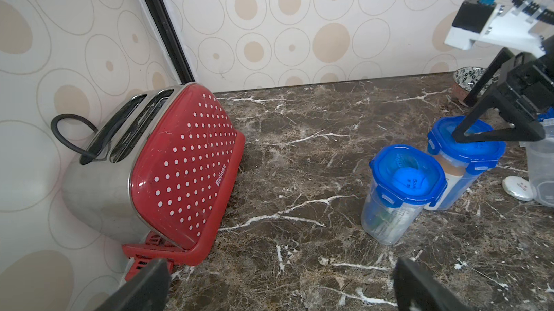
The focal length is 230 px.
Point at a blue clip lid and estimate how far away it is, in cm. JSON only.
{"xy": [407, 172], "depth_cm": 29.1}
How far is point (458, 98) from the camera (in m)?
0.558
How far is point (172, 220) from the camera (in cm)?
32.3
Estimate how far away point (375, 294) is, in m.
0.335
